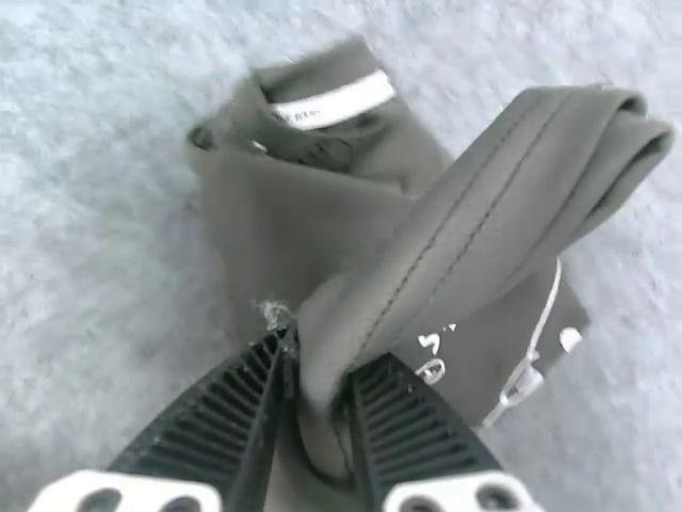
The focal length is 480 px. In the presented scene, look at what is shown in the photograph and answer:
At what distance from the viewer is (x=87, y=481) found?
7.2cm

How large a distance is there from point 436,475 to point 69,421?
7.43 inches

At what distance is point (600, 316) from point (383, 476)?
0.673ft

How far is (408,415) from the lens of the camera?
0.313 ft

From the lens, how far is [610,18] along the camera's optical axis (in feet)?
0.830

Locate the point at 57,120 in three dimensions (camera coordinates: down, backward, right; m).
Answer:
(-0.060, -0.221, -0.127)

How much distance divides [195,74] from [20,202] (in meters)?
0.096

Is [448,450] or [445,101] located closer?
[448,450]

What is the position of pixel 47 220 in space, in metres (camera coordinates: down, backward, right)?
(-0.014, -0.213, -0.126)

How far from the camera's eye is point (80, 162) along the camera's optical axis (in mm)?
218

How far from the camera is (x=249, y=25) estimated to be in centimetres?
23.4

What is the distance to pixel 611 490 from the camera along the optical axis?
0.240 meters

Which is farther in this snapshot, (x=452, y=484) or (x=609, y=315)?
(x=609, y=315)

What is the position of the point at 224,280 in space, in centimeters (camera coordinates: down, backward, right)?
(1.3, -21.8, -5.0)

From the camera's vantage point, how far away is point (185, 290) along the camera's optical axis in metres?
0.215

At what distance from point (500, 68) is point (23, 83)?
228 millimetres

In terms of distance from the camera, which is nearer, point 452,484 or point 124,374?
point 452,484

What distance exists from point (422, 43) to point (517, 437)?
20.0 cm

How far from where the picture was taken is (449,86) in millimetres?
244

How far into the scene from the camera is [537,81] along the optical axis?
248 millimetres
